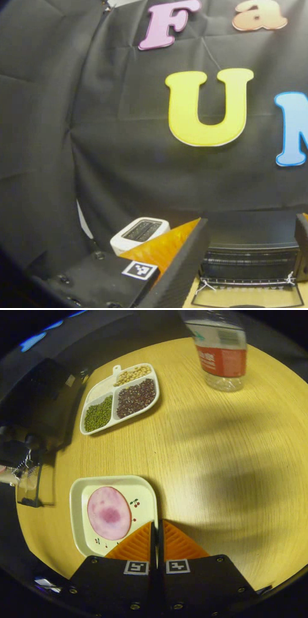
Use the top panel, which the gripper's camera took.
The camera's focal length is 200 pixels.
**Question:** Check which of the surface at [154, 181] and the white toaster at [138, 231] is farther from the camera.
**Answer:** The surface at [154, 181].

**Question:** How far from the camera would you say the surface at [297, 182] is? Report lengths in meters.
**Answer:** 0.577 m.

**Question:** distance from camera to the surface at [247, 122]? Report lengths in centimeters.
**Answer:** 64.9 cm.

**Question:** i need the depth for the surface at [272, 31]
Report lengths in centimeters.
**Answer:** 56.9 cm.

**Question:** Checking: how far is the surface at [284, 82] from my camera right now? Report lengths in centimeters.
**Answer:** 57.7 cm.

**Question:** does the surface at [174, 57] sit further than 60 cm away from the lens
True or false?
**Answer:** True.

